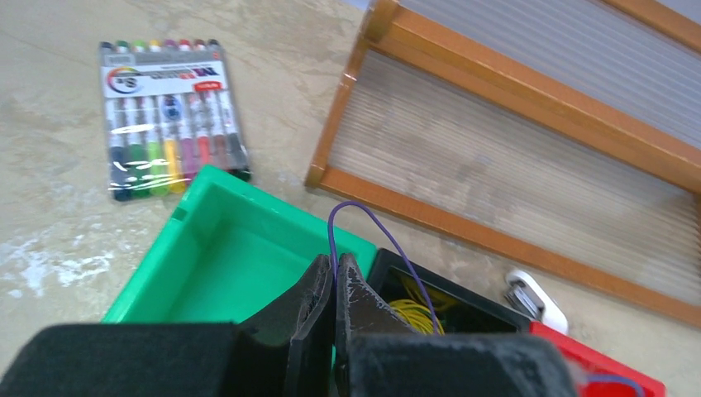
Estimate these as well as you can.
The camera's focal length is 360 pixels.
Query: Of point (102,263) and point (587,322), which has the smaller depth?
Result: point (102,263)
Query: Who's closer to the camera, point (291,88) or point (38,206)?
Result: point (38,206)
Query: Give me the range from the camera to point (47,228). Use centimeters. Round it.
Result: 25
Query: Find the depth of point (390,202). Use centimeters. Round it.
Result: 31
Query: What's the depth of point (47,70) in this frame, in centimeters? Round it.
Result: 28
